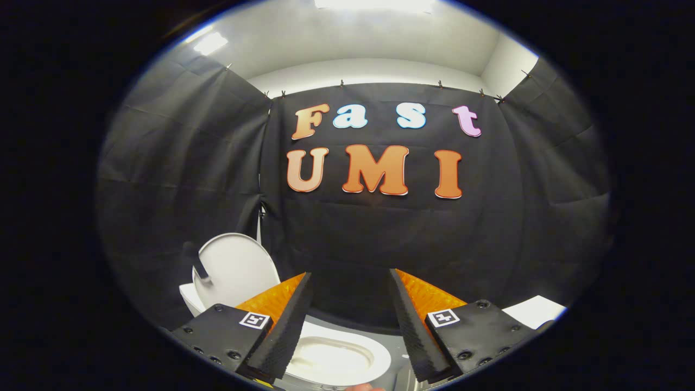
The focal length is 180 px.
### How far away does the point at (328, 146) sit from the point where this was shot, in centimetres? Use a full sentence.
The depth of the point at (328, 146) is 111.1 cm.

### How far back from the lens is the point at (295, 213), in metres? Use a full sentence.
The point at (295, 213) has a depth from the camera of 1.210 m.

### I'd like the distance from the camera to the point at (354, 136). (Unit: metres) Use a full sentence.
The point at (354, 136) is at a depth of 1.067 m.

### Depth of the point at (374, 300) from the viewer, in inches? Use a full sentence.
The range from the camera to the point at (374, 300) is 39.0 in.

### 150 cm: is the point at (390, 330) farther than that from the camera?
no

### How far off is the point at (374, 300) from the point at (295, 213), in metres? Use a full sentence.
The estimated distance from the point at (374, 300) to the point at (295, 213) is 0.868 m.

